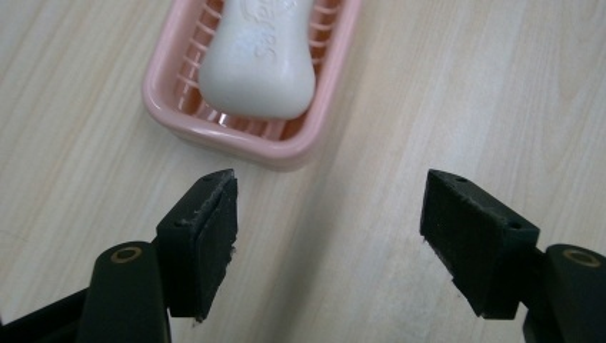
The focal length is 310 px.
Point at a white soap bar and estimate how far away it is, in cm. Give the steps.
Pixel: (260, 60)
Opposite edges: (202, 60), (312, 60)
Apparent size = 312 - 202 = 110 px
True size ≈ 4.7 cm
Depth = focal length × true size / apparent size = 310 × 4.7 / 110 = 13.2 cm
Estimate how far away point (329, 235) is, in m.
0.165
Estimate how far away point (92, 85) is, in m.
0.172
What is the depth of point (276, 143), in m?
0.137
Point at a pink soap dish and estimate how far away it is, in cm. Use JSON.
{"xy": [236, 135], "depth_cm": 13.7}
